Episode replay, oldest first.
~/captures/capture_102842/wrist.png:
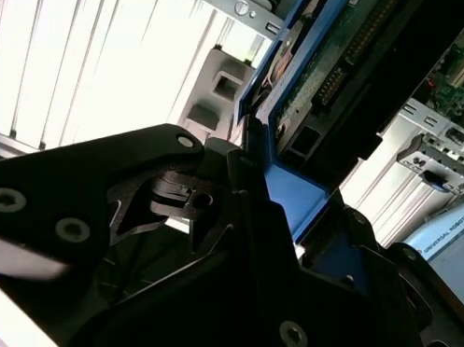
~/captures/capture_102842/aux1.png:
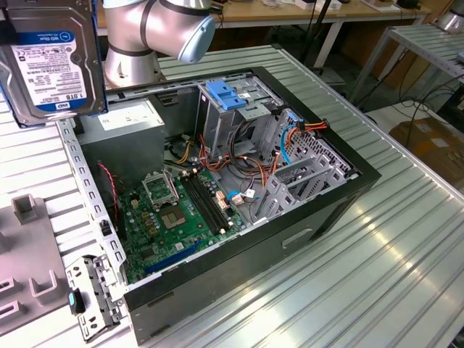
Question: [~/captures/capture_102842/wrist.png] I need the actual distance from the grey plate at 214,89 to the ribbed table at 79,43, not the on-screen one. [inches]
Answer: 6.9 inches

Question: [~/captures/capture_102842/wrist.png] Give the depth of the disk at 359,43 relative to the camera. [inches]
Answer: 4.6 inches

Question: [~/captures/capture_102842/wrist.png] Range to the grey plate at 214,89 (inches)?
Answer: 16.7 inches

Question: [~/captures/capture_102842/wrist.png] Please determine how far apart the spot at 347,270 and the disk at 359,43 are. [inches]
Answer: 2.8 inches

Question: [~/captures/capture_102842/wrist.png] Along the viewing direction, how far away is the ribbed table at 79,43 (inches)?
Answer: 17.9 inches

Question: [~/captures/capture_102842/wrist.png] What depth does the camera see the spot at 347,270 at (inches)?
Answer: 4.0 inches

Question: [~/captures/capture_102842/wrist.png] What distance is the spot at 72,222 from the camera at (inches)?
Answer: 2.8 inches

